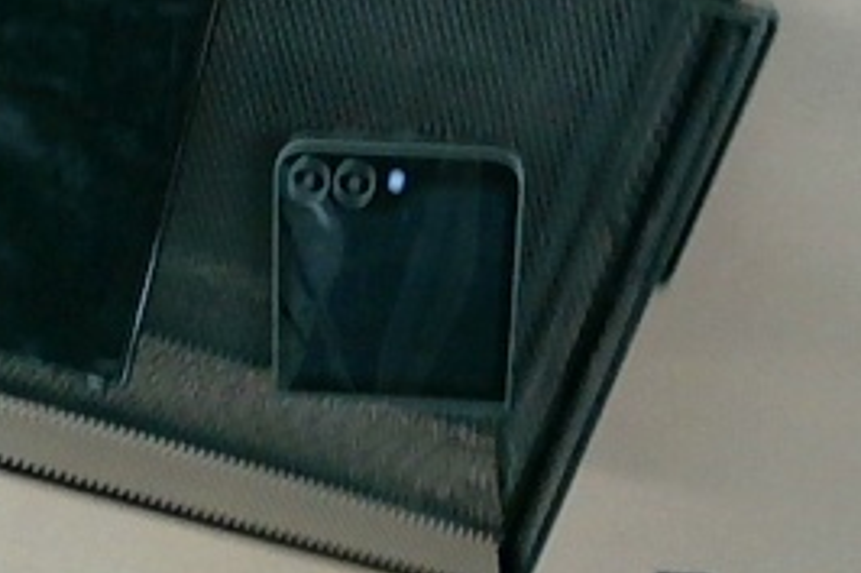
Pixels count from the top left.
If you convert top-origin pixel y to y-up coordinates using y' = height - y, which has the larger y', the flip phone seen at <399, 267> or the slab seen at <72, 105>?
the slab
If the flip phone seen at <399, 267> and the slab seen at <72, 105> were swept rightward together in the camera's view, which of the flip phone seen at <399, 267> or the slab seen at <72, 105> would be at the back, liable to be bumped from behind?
the slab
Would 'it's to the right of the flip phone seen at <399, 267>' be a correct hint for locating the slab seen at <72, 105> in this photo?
no
